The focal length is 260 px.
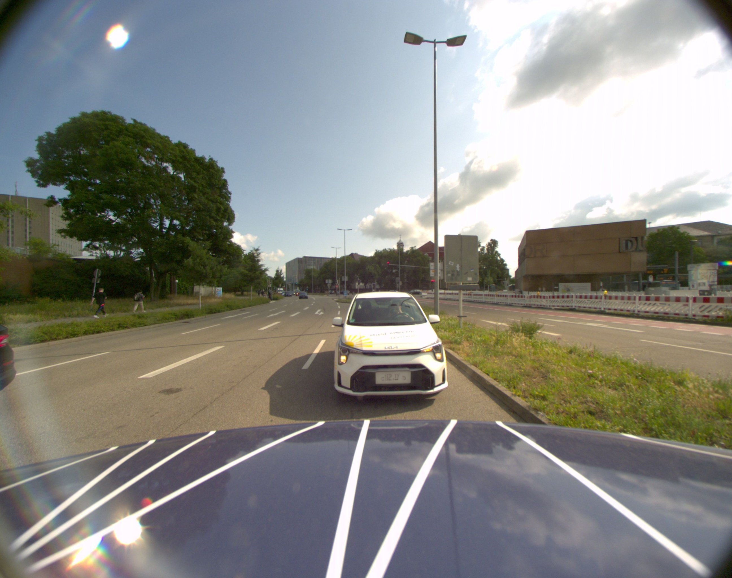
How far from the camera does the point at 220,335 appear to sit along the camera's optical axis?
34.7ft

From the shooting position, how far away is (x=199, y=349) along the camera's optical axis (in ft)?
26.1

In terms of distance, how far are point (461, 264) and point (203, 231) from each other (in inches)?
1031

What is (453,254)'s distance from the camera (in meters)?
8.56

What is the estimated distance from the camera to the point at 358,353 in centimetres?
338

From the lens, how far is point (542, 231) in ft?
86.6

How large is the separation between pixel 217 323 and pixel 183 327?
1.81 metres

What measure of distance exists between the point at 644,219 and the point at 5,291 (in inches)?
2176

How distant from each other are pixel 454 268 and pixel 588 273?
24.6 meters

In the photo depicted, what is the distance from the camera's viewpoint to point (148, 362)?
656cm

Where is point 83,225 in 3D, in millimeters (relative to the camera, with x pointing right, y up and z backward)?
(-26032, 6064, -23537)

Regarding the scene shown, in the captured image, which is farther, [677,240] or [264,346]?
[677,240]

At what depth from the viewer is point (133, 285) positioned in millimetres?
34555

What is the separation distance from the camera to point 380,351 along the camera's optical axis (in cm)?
342

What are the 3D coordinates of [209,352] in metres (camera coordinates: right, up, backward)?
(-4.62, -1.78, -7.50)

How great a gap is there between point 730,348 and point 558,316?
8016mm

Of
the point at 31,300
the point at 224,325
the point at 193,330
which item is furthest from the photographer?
the point at 31,300

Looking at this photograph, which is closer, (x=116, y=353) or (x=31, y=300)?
(x=116, y=353)

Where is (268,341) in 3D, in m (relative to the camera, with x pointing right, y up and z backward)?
(-3.46, -1.71, -8.98)

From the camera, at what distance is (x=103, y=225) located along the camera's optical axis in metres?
24.8

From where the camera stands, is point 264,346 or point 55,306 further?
point 55,306

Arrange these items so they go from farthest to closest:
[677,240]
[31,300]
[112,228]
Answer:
[677,240] > [112,228] > [31,300]

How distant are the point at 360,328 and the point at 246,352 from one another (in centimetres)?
402
